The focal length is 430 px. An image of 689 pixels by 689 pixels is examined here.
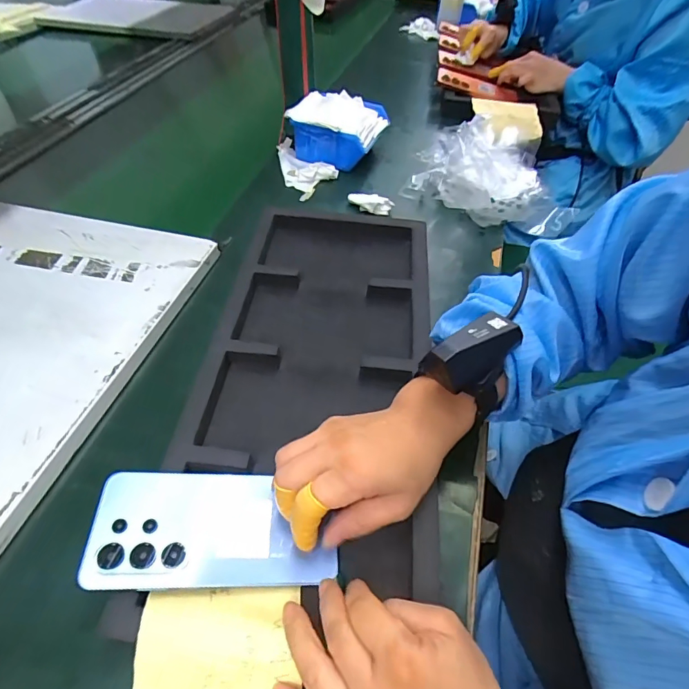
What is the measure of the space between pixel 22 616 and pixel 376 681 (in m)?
0.253

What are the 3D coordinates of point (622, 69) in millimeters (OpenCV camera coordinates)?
(513, -507, 789)

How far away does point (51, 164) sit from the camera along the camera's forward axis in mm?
1050

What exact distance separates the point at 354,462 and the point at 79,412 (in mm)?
265

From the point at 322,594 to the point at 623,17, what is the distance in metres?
1.064

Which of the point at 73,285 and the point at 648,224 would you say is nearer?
the point at 648,224

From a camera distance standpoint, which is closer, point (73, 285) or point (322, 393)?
point (322, 393)

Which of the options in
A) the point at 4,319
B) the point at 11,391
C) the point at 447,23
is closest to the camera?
the point at 11,391

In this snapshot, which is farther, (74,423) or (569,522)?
(74,423)

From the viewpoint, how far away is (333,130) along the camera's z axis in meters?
0.642

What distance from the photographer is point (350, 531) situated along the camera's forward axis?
295mm

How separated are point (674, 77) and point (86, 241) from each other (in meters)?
1.008

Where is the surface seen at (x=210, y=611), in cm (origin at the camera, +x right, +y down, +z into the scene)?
(-8.8, 17.6, 28.2)

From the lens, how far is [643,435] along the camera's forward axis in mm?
263

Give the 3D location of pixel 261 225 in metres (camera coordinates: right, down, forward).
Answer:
(-0.110, -0.159, 0.571)

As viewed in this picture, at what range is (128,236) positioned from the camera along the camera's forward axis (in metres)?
0.541

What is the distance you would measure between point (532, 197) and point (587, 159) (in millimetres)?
472

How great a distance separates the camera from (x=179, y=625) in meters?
0.274

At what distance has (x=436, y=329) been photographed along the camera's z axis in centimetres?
36.3

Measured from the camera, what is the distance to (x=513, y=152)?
666mm

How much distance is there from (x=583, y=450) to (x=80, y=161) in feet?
4.161

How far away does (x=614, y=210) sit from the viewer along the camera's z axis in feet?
1.051

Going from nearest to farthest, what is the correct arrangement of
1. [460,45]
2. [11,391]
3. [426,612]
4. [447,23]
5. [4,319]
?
[426,612], [11,391], [4,319], [460,45], [447,23]
